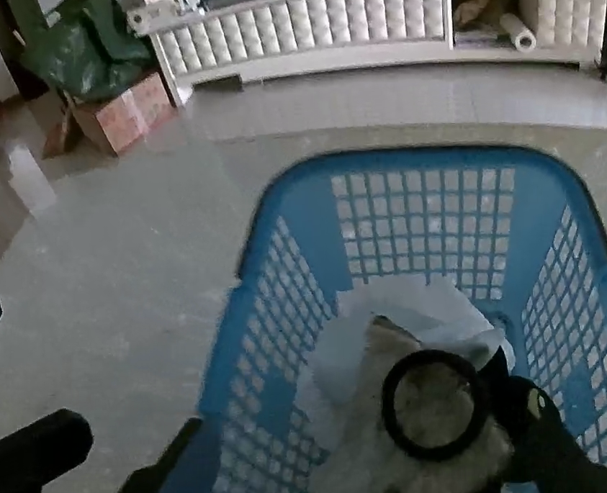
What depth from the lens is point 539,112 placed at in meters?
1.21

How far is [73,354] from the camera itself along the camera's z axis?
39.9cm

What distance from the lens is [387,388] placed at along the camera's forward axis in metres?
0.18

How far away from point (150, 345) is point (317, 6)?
4.588ft

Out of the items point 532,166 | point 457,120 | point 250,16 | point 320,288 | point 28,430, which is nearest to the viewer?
point 28,430

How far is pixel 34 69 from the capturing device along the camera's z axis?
4.238 feet

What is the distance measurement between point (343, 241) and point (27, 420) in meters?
0.36

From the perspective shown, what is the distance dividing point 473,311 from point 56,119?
2723mm

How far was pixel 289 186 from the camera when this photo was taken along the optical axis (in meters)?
0.27

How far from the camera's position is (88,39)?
137.0 centimetres

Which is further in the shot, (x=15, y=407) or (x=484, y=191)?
(x=15, y=407)

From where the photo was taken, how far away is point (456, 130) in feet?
1.60

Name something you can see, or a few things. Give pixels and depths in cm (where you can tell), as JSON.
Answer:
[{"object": "black ring", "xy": [433, 406]}, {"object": "blue plastic laundry basket", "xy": [422, 186], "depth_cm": 26.4}, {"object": "grey-and-black plush toy", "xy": [407, 489], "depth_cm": 15.6}]

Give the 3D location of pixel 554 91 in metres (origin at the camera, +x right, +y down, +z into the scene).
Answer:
(0.835, -0.570, 1.278)

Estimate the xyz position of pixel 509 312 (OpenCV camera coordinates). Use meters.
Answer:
(0.150, 0.047, 0.294)

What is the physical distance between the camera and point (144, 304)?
1.369ft

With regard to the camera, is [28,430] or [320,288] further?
[320,288]

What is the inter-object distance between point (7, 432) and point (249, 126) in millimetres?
1271
